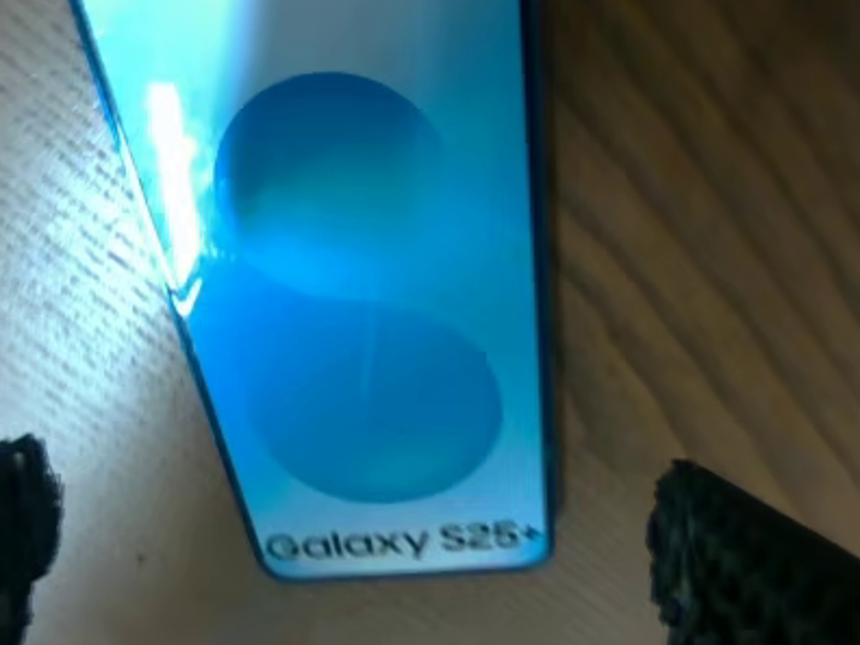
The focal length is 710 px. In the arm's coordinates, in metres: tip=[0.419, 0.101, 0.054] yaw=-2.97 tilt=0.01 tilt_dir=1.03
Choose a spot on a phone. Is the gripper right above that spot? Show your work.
Phone: at (307, 27)
Where the gripper would land: (351, 308)
Error right in the picture ≈ -0.008 m
Error up in the picture ≈ 0.054 m
Picture right, in the arm's axes = (cos(yaw), sin(yaw)) = (cos(-2.97), sin(-2.97)) = (-0.985, -0.171)
Picture up, in the arm's axes = (-sin(yaw), cos(yaw)) = (0.171, -0.985)
Move = error right · picture right + error up · picture up = -0.008 · (-0.985, -0.171) + 0.054 · (0.171, -0.985) = (0.017, -0.052) m
Goal = tip + move = (0.419, 0.101) + (0.017, -0.052) = (0.436, 0.049) m
Length of the move = √(0.017² + (-0.052)²) = 0.055 m
Lined up (within 0.02 m)? 0.055 ≥ 0.02, so no
